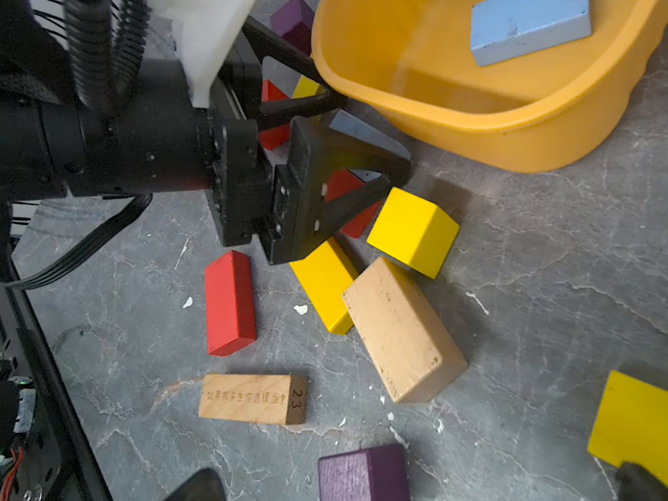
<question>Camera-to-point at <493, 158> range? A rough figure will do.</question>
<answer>17cm.</answer>
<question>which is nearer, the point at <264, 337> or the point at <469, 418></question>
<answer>The point at <469, 418>.</answer>
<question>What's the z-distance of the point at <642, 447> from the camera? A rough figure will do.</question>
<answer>12cm.</answer>
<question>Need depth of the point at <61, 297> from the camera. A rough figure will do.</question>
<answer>48cm.</answer>
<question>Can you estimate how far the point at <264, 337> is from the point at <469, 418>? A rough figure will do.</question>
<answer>15cm.</answer>
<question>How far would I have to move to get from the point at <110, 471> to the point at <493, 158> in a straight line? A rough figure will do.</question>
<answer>35cm.</answer>
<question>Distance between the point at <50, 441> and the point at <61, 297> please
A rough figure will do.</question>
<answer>14cm.</answer>
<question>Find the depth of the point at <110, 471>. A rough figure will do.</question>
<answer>34cm.</answer>
